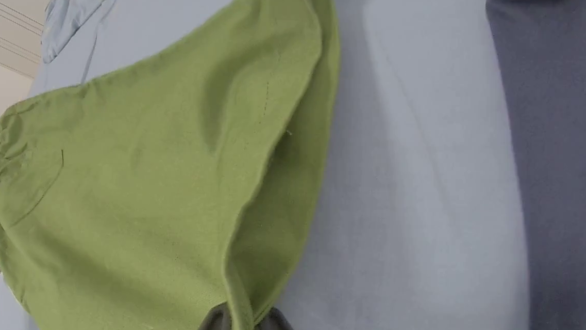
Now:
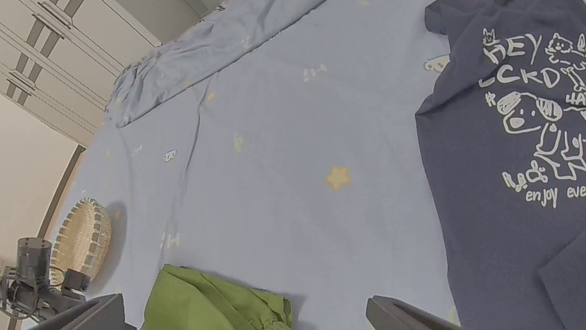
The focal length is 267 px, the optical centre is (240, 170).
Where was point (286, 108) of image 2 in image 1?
[189, 4]
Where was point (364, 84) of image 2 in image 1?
out of view
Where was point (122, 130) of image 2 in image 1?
[49, 66]
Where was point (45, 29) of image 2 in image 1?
out of view
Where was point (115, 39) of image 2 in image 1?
out of view
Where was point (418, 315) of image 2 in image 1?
on the gripper
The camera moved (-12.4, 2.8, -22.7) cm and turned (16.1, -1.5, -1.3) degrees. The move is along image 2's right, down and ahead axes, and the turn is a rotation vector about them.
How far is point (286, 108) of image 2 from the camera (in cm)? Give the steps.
Same point in image 1: (189, 4)
Lens distortion: too large to triangulate
Estimated depth ≈ 48.7 cm
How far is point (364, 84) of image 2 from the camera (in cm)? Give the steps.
Same point in image 1: out of view, so can't triangulate
Estimated depth ≈ 39.8 cm
